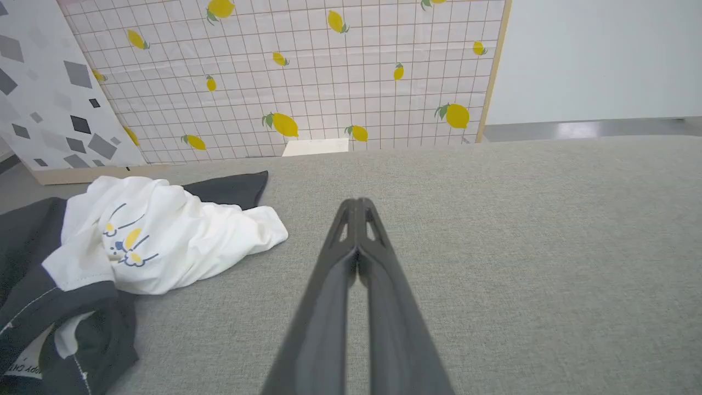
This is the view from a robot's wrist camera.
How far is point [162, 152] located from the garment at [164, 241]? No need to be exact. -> Roughly 101 centimeters.
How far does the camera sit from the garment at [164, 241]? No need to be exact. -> Roughly 24 centimeters.
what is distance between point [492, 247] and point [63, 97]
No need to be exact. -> Roughly 138 centimeters.
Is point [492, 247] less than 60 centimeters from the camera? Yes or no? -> Yes.
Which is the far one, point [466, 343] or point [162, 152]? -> Point [162, 152].
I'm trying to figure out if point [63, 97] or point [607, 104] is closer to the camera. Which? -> Point [63, 97].
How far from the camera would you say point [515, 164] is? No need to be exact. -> Roughly 39 centimeters.
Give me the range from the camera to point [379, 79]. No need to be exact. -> Roughly 88 centimeters.
